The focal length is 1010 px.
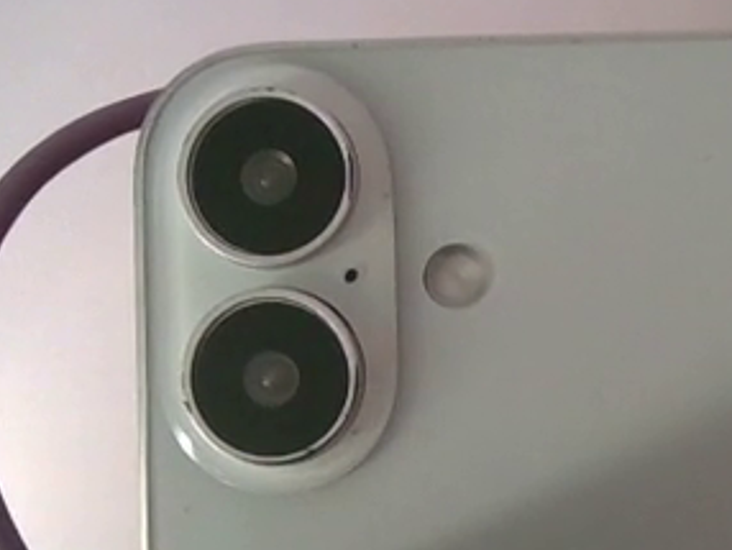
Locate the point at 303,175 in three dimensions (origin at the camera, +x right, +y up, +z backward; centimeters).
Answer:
(-0.5, 0.8, -8.7)

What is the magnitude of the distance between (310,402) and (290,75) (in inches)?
1.09

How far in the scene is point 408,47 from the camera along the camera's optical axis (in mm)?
89

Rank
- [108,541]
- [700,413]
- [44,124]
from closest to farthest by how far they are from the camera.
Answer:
[700,413], [108,541], [44,124]

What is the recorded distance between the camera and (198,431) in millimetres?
86

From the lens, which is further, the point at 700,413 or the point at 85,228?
the point at 85,228

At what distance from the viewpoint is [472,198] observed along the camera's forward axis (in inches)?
3.43

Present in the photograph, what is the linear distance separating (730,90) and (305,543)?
0.176ft

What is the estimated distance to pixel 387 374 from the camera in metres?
0.085

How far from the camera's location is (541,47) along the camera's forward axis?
88 mm

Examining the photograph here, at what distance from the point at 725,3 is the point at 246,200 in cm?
78.6

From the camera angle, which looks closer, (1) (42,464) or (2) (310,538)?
(2) (310,538)

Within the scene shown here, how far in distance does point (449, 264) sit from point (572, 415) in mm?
17

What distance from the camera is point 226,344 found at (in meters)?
0.085

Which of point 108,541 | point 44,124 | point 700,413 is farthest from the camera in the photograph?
point 44,124

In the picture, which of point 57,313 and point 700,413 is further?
point 57,313

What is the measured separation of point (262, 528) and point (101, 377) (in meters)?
0.698

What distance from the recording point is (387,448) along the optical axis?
85mm

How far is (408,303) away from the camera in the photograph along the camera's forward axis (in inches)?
3.41

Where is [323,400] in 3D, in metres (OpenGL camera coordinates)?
(-0.003, -0.010, -0.084)

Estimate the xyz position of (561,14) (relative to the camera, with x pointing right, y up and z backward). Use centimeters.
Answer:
(15.3, 20.1, -79.1)

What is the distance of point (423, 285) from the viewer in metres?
0.087

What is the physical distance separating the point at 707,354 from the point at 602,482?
14mm
